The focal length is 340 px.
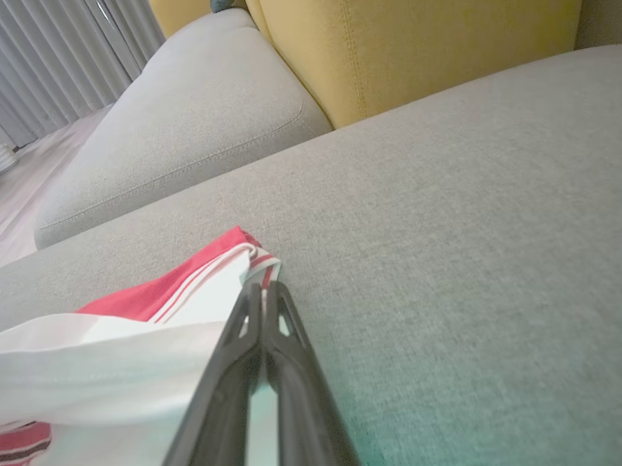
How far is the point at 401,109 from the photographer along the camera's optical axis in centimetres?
37.7

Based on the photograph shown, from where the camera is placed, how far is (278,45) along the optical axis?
1008 mm

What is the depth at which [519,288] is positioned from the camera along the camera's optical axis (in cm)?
16.2

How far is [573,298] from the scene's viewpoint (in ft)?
0.504

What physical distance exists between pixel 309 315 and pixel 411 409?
2.47 inches

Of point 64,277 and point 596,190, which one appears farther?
point 64,277

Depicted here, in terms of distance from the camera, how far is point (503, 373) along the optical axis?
0.447 ft

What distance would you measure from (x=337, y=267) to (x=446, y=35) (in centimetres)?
36.9

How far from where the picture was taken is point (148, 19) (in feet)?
9.923

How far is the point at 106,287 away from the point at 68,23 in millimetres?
3804

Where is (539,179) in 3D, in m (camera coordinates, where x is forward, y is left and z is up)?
(0.214, -0.128, 0.029)

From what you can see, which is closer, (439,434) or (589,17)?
(439,434)

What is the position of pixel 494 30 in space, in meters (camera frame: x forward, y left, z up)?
(0.442, -0.210, 0.233)

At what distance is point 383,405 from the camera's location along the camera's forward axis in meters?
0.135

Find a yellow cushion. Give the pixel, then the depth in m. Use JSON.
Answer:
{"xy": [404, 38], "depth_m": 0.429}

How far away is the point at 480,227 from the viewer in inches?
7.68

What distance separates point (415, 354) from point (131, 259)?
0.225m

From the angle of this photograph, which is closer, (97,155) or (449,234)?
(449,234)
